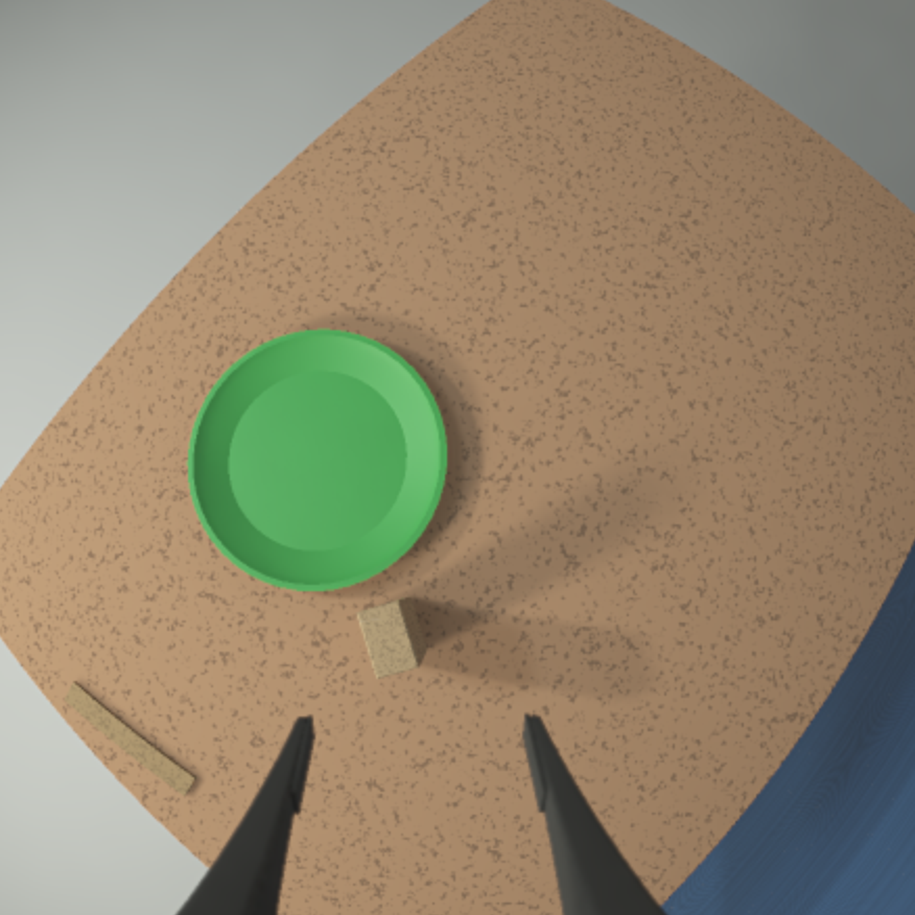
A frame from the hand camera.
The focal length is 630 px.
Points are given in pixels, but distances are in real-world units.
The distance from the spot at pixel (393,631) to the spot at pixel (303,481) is 5.0 in.
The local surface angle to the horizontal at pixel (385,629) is 0 degrees.
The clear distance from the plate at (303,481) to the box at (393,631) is 0.6 in.
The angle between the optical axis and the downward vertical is 11 degrees.
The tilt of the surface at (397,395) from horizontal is 24 degrees.
